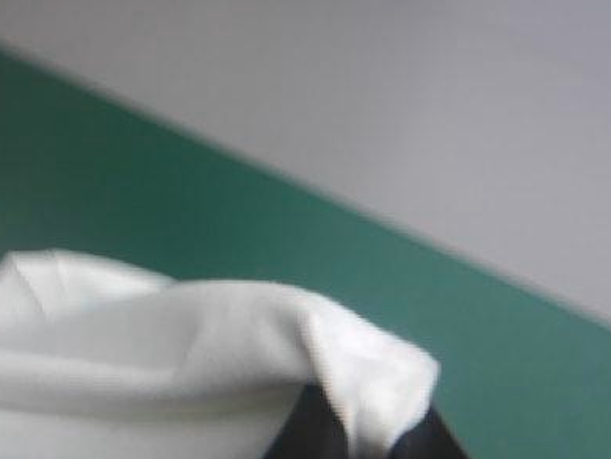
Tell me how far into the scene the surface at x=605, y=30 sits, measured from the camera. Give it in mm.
Looks like 2391 mm.
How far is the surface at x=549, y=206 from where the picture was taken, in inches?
Roughly 74.2 in.
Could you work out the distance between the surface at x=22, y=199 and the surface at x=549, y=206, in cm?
Just about 145.2 cm.
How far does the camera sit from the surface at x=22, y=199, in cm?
Looks like 70.9 cm.
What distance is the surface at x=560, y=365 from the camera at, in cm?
Looks like 68.0 cm.
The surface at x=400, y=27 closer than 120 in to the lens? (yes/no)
Yes
